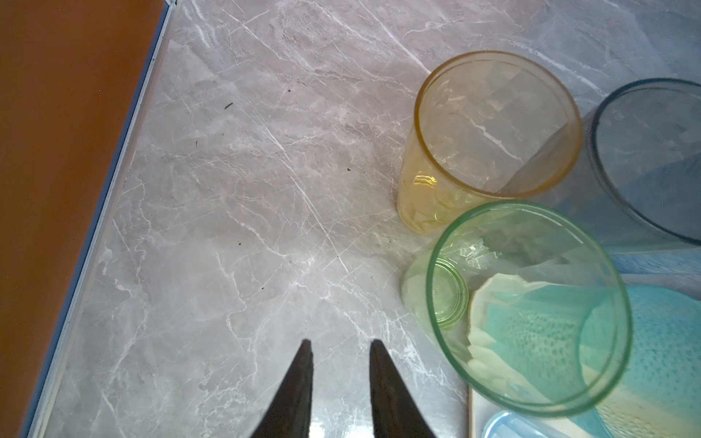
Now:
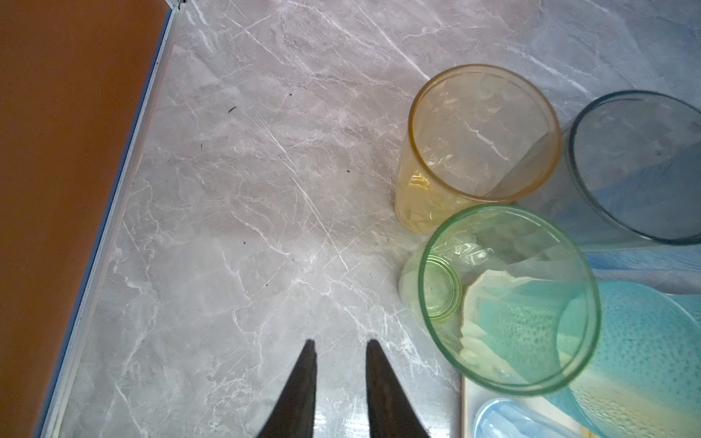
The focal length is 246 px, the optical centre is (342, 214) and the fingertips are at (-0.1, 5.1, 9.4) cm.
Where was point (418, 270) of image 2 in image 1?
[426, 272]
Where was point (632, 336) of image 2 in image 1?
[657, 346]
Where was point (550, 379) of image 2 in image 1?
[575, 398]
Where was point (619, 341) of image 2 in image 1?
[642, 351]
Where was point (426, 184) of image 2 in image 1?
[432, 182]
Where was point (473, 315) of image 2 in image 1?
[481, 322]
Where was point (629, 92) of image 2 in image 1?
[656, 80]
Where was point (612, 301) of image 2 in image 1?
[635, 308]
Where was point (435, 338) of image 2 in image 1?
[442, 345]
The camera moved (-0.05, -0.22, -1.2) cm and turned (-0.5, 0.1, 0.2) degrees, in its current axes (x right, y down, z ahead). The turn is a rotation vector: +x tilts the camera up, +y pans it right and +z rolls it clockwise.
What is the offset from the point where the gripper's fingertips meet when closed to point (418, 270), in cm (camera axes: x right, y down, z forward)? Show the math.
Match in image 1: (426, 272)
Lens distortion: small
With the camera's turn undone = (426, 272) rotated by (0.5, -0.1, -0.2) degrees = (426, 269)
Disparity in x = 426 - 418 = 8 px, too small to triangulate
Depth ~ 12.4 cm
Right of the camera ~ 3.9 cm
Down from the camera ~ 2.6 cm
From the fingertips = (right, down, depth) - fingertips = (3.9, 2.6, 12.4) - (-0.1, 5.1, 9.4) = (4.0, -2.5, 3.0) cm
Between the fingers? no
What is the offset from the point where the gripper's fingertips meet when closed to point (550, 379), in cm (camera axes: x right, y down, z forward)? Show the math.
Match in image 1: (575, 398)
Lens distortion: small
With the camera's turn undone = (575, 398) rotated by (0.5, -0.1, -0.2) degrees = (573, 394)
Disparity in x = 573 - 550 = 23 px
Pixels from centre = 573 - 342 = 231 px
Depth = (focal length * move right - pixels from centre * move ahead) / disparity = (246 * (-0.05) - 231 * (-1.2)) / 23 = (-12.3 - (-277.2)) / 23 = 264.9 / 23 = 11.5 cm
Right of the camera ~ 9.8 cm
Down from the camera ~ 7.2 cm
From the fingertips = (right, down, depth) - fingertips = (9.8, 7.2, 11.5) - (-0.1, 5.1, 9.4) = (9.9, 2.1, 2.1) cm
Between the fingers? no
